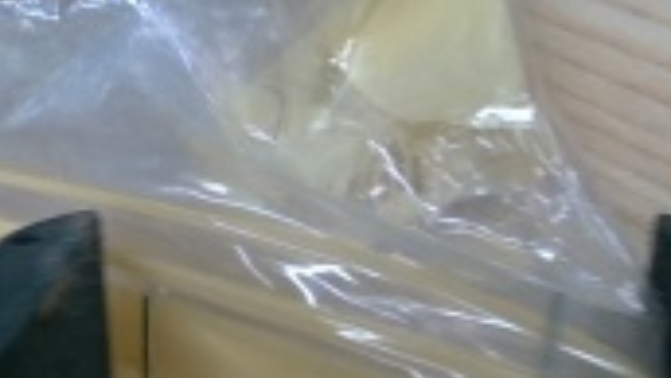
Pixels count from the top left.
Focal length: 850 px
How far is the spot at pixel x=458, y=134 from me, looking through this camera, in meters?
The camera is 0.105 meters from the spot at pixel x=458, y=134.

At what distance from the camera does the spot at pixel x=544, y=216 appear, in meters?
Close to 0.098 meters.

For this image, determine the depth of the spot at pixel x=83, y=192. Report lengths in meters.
Looks like 0.105 meters.

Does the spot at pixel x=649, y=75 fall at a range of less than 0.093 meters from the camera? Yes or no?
no

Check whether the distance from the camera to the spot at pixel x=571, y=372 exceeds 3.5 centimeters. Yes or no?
yes

